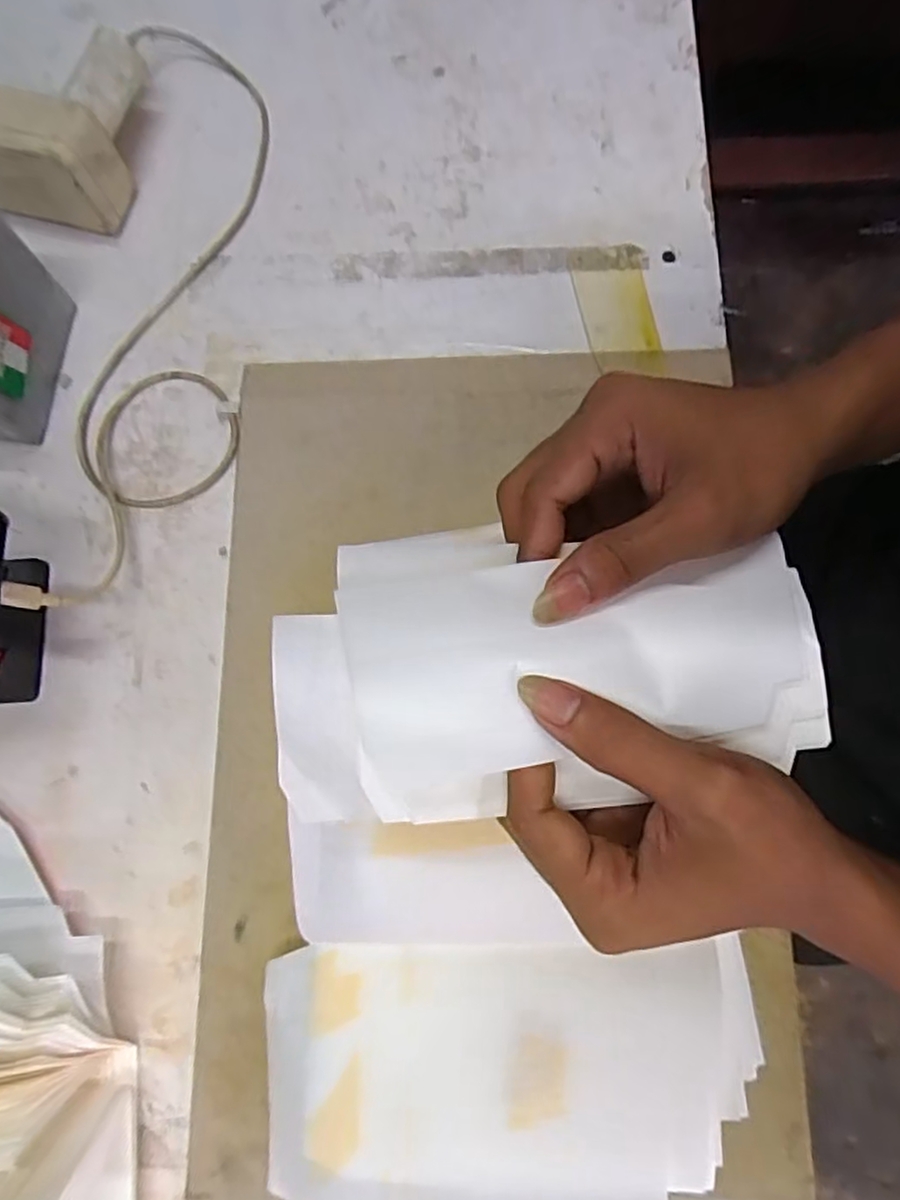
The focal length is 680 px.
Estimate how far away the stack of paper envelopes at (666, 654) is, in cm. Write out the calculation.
Edges: (272, 701), (821, 647)
Real span ≈ 19.9 cm
Apparent span = √((821 − 272)² + (701 − 647)²) = 552 px
Depth = focal length × real span / apparent span = 680 × 19.9 / 552 = 24.5 cm
